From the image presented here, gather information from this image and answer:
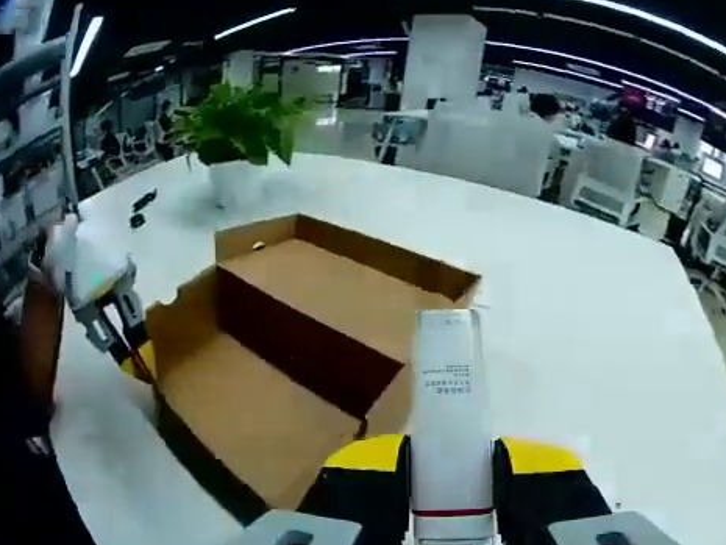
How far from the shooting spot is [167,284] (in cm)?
53.2

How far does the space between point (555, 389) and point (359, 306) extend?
24.7 cm

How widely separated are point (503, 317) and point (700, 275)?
2.880 metres

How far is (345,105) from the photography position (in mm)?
5189

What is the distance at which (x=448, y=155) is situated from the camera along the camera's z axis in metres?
1.070

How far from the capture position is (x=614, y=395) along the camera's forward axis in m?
0.293

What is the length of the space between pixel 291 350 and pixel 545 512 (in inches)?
13.02

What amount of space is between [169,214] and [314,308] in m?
0.759

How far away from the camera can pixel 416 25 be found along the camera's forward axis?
4236mm

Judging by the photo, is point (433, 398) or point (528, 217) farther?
point (528, 217)

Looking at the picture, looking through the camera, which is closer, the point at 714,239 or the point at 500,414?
the point at 500,414

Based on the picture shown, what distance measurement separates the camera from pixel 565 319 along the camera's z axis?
0.420 m

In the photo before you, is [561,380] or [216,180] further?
[216,180]

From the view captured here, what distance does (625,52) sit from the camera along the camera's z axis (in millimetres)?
2863

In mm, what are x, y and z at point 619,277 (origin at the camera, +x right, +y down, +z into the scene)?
(508, 3, 514)

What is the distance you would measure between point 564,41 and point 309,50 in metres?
4.190

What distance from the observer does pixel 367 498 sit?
0.224ft

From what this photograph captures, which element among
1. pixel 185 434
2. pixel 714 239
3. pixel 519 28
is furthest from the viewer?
pixel 519 28

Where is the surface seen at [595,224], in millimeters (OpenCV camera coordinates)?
(634, -147, 739)

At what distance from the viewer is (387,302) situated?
35.9 centimetres

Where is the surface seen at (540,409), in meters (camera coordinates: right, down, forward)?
(0.190, 0.153, 0.299)

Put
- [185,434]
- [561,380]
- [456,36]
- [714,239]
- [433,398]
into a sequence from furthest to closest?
[456,36]
[714,239]
[561,380]
[185,434]
[433,398]

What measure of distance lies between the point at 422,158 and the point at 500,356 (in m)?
0.917
